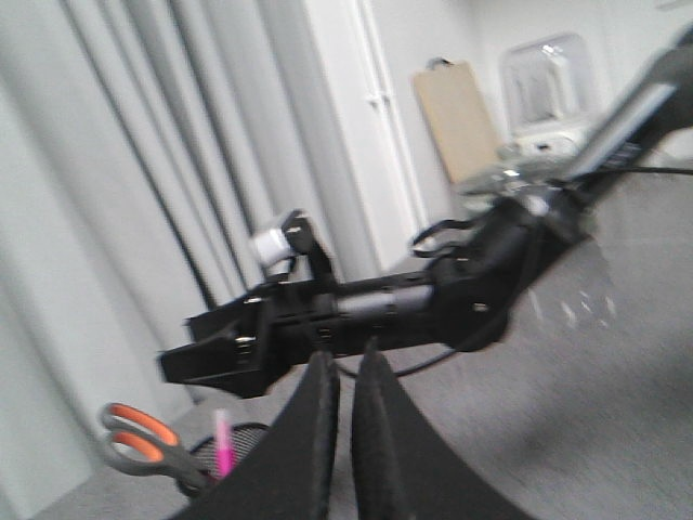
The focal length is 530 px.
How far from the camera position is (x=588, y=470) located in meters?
0.46

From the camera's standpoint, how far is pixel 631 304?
70.6cm

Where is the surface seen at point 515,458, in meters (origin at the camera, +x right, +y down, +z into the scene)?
(0.155, 0.202, 0.495)

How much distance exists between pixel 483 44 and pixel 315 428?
1496 millimetres

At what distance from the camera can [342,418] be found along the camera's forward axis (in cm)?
64.2

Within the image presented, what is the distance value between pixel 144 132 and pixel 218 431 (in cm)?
45.2

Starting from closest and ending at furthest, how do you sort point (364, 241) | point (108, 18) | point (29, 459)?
point (29, 459), point (108, 18), point (364, 241)

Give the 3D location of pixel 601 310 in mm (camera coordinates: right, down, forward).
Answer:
(336, 95, 713)

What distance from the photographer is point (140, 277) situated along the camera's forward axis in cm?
76.6

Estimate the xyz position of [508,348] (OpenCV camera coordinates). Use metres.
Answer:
(0.206, 0.140, 0.686)

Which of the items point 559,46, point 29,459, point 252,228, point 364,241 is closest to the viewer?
point 29,459

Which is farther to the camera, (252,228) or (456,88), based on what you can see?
(456,88)

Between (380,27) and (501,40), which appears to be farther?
(501,40)

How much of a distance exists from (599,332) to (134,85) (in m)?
0.70

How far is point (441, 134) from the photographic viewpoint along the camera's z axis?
1233 millimetres

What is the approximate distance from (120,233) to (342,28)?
0.60 meters

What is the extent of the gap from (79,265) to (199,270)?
18.8 cm

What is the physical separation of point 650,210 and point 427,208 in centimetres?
44.3

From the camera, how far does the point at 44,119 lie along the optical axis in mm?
689

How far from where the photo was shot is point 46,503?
63.6 cm

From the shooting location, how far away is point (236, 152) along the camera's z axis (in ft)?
2.85

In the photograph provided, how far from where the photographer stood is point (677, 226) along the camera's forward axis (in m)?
0.91

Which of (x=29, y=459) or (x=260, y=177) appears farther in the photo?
(x=260, y=177)
